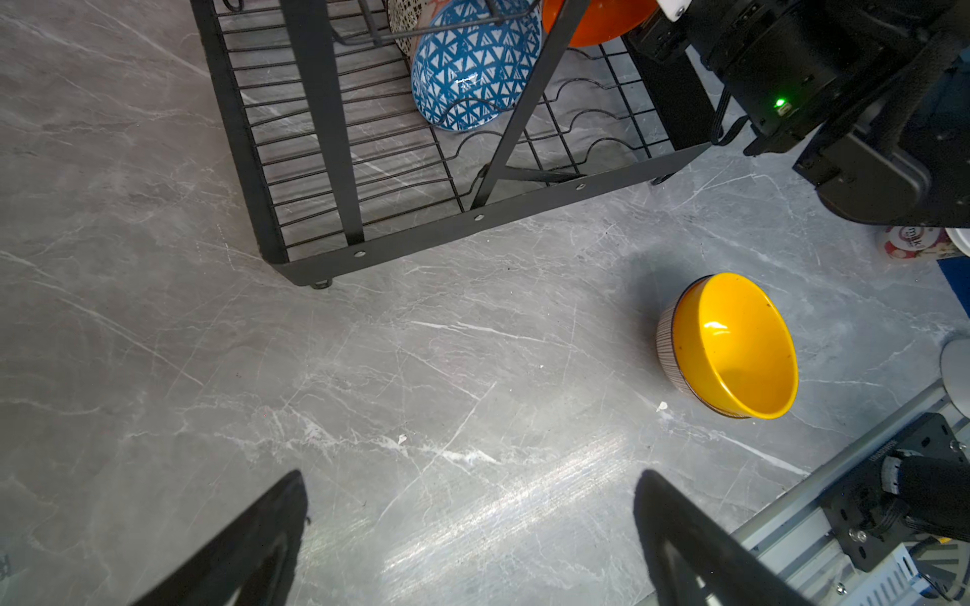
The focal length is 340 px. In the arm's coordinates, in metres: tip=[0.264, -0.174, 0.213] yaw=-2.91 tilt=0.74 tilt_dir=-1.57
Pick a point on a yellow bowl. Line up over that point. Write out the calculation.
Yellow bowl: pixel (735, 346)
Where the gripper would land: (428, 424)
Gap right in the picture ≈ 0.276 m
Gap up in the picture ≈ 0.061 m
Picture right, in the arm's axes = (cos(yaw), sin(yaw)) = (cos(-2.91), sin(-2.91)) = (-0.973, -0.230)
Picture up, in the arm's axes = (-sin(yaw), cos(yaw)) = (0.230, -0.973)
Move = gap right × picture right + gap up × picture up = 0.276 × (-0.973, -0.230) + 0.061 × (0.230, -0.973) = (-0.255, -0.123) m
Target = tip + move = (0.264, -0.174) + (-0.255, -0.123) = (0.009, -0.297) m
Distance to move = √((-0.255)² + (-0.123)²) = 0.283 m
Lined up before the move (within 0.02 m)? 0.283 ≥ 0.02, so no
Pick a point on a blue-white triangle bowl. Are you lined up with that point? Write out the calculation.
Blue-white triangle bowl: pixel (475, 67)
Where the gripper would land: (428, 424)
Gap right in the picture ≈ 0.032 m
Gap up in the picture ≈ 0.312 m
Picture right, in the arm's axes = (cos(yaw), sin(yaw)) = (cos(-2.91), sin(-2.91)) = (-0.973, -0.230)
Picture up, in the arm's axes = (-sin(yaw), cos(yaw)) = (0.230, -0.973)
Move = gap right × picture right + gap up × picture up = 0.032 × (-0.973, -0.230) + 0.312 × (0.230, -0.973) = (0.041, -0.311) m
Target = tip + move = (0.264, -0.174) + (0.041, -0.311) = (0.305, -0.485) m
Distance to move = √(0.041² + (-0.311)²) = 0.314 m
Lined up (within 0.02 m)? 0.314 ≥ 0.02, so no
